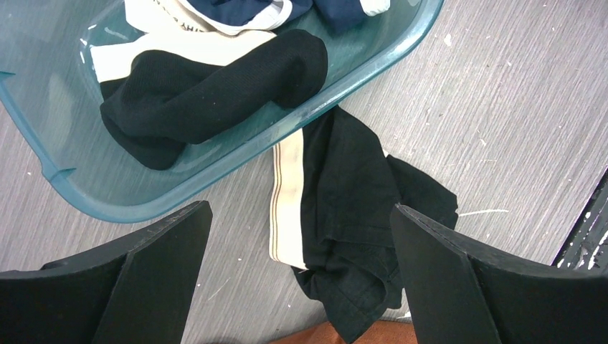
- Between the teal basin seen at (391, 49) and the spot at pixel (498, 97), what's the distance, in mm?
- The straight-line distance between the teal basin seen at (391, 49) and the spot at pixel (498, 97) is 149 millimeters.
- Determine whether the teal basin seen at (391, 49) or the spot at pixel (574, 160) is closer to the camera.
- The teal basin seen at (391, 49) and the spot at pixel (574, 160) differ in depth, and the closer of them is the teal basin seen at (391, 49).
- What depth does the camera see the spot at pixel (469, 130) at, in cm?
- Relative to the camera, the spot at pixel (469, 130) sits at a depth of 30.5 centimeters.
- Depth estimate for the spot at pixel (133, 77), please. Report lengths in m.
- The depth of the spot at pixel (133, 77) is 0.259 meters.
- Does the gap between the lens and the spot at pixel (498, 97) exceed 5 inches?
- yes
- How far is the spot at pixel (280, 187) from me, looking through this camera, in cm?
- The spot at pixel (280, 187) is at a depth of 30.3 centimeters.
